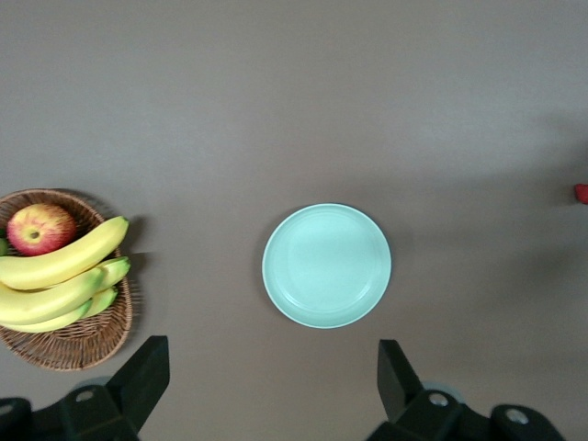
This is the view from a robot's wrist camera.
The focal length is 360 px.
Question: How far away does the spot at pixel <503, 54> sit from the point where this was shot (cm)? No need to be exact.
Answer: 54

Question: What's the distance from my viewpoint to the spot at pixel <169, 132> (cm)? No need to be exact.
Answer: 52

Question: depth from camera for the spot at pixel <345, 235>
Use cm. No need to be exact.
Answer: 56

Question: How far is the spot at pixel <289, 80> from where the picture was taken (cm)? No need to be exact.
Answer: 52

